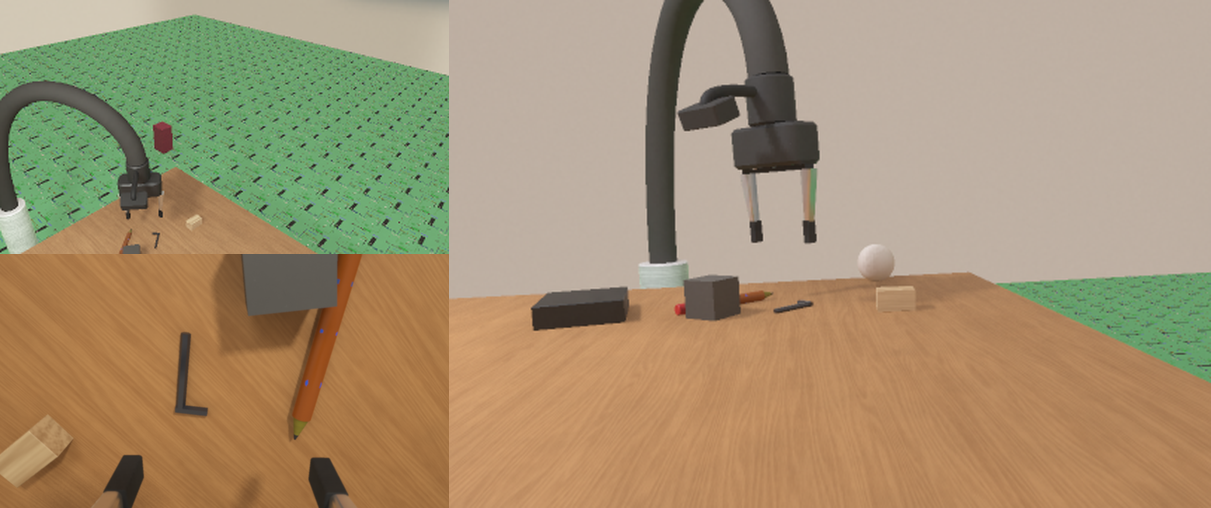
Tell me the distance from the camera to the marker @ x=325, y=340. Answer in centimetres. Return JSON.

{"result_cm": 20.8}

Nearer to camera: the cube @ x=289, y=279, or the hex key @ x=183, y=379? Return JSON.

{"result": "cube"}

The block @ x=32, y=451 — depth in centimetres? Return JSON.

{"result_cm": 23.0}

